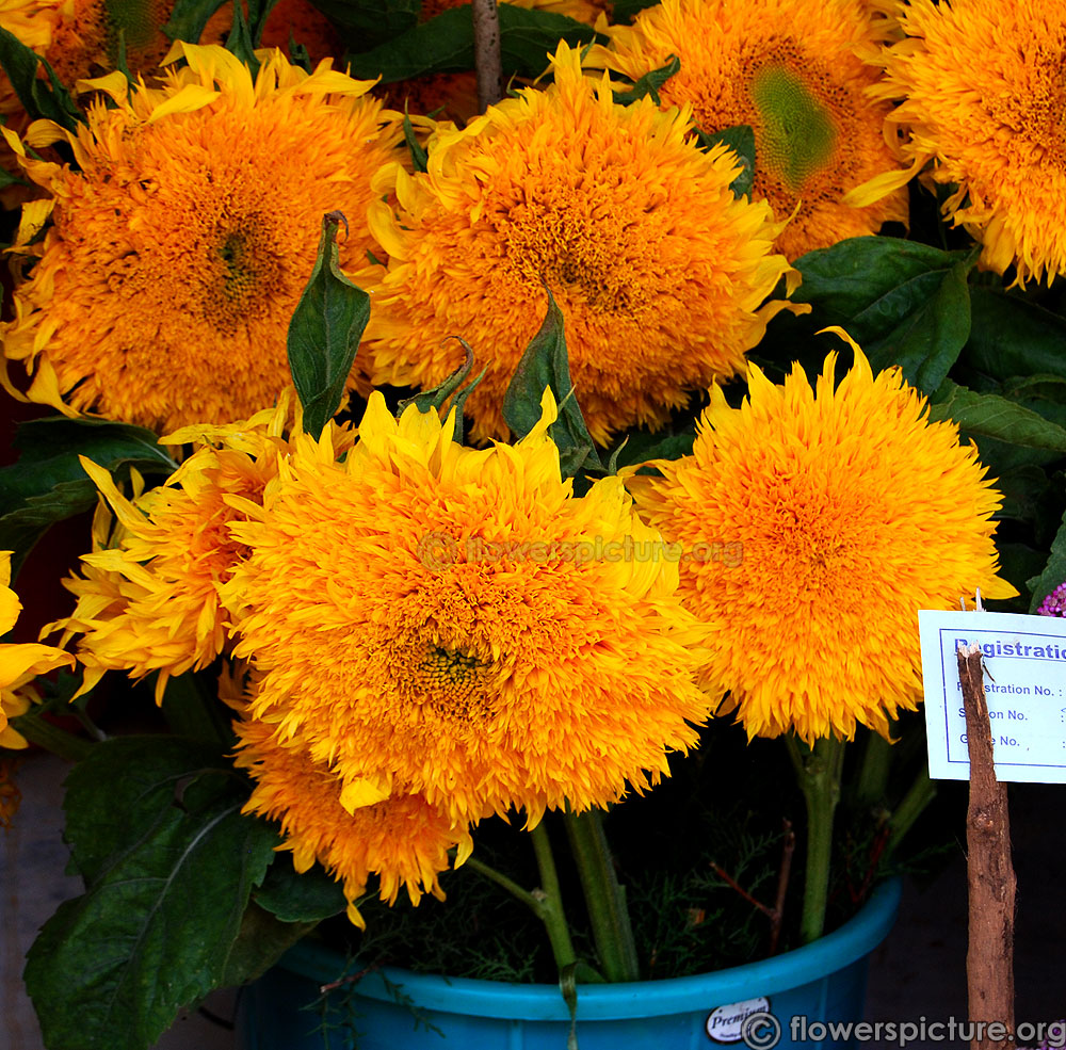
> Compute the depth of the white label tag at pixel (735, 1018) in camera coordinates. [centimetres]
roughly 84.7 centimetres
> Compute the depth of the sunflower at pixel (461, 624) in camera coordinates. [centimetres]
roughly 68.6 centimetres
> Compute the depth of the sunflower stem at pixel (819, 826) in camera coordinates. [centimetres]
roughly 86.8 centimetres
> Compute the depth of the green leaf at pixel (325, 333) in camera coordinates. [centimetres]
roughly 75.3 centimetres
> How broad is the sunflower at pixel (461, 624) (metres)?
roughly 0.194 metres
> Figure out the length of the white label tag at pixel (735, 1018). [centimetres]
roughly 3.3 centimetres
